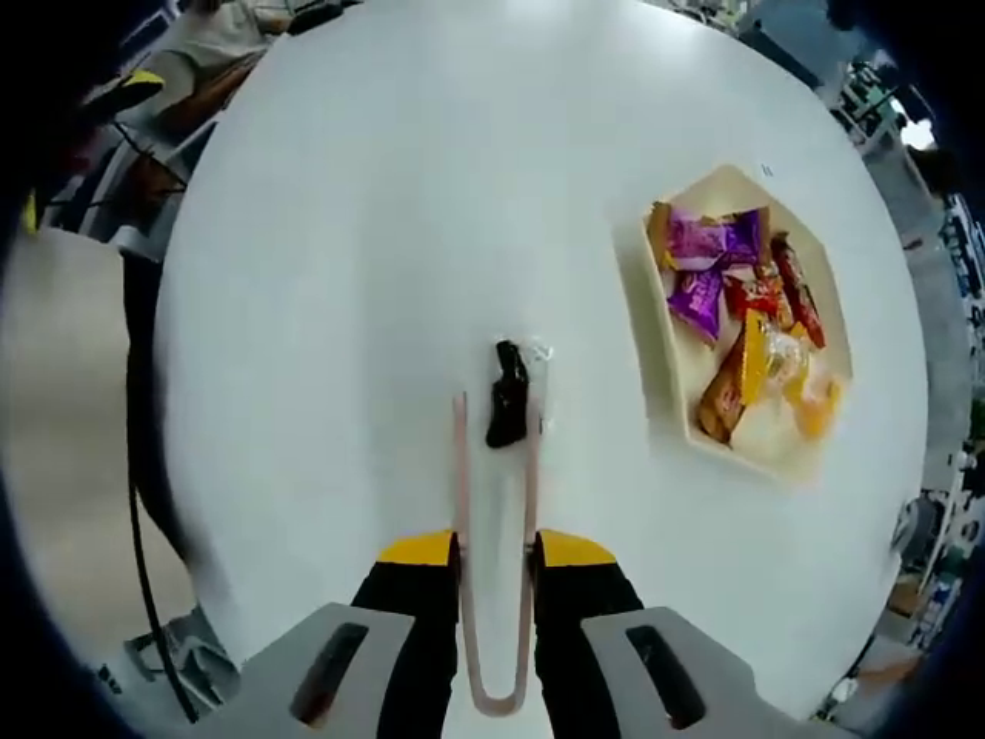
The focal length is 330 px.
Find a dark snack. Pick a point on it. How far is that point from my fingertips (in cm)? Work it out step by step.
Where the fingertips would meet: pixel (525, 512), depth ≈ 12.8 cm
Dark snack: pixel (508, 427), depth ≈ 16.1 cm
Ahead = object depth − fingertip depth = 16.1 − 12.8 = 3.3 cm
Right of the fingertips ≈ -0.6 cm
Down from the fingertips ≈ -3.1 cm
Distance = √(ahead² + right² + down²) = √(3.3² + (-0.6)² + (-3.1)²) = 4.6 cm
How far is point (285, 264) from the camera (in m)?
0.170
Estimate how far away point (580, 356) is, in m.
0.168
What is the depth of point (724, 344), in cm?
16.3
